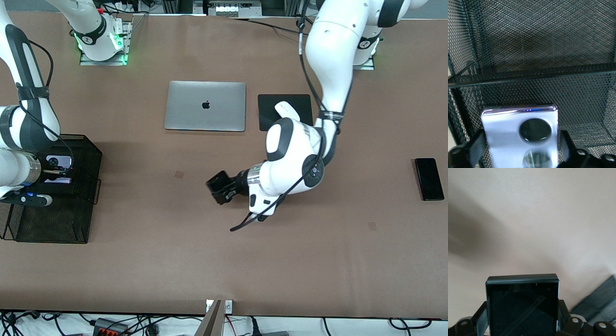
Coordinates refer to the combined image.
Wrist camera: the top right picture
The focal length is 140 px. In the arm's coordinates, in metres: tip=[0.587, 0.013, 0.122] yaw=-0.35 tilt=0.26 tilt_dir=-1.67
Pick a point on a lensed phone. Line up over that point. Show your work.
Lensed phone: pixel (520, 140)
Going straight down, the gripper lands at: (524, 133)
Offset right in the image ≈ -0.004 m
Offset up in the image ≈ 0.012 m (measured parallel to the ground, though from here the point appears below the landing spot)
Image right, in the arm's axes = (cos(yaw), sin(yaw)) = (cos(-0.35), sin(-0.35)) = (0.939, -0.343)
Image up, in the arm's axes = (-sin(yaw), cos(yaw)) = (0.343, 0.939)
Move = offset right × image right + offset up × image up = -0.004 × (0.939, -0.343) + 0.012 × (0.343, 0.939) = (0.000, 0.013) m
New position = tip + move = (0.587, 0.013) + (0.000, 0.013) = (0.587, 0.026) m
Length of the move = √(0.000² + 0.013²) = 0.013 m
Lined up already (within 0.02 m)? 0.013 < 0.02, so yes
